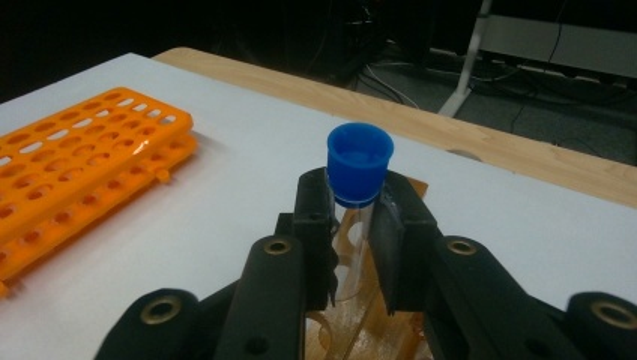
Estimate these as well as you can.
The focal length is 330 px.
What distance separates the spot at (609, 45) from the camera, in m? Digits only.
1.226
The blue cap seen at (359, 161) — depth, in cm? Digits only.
7.5
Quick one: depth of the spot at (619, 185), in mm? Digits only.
319
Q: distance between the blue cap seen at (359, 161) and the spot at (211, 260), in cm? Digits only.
20.6
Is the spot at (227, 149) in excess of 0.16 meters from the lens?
Yes.
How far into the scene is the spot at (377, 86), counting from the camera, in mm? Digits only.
1778
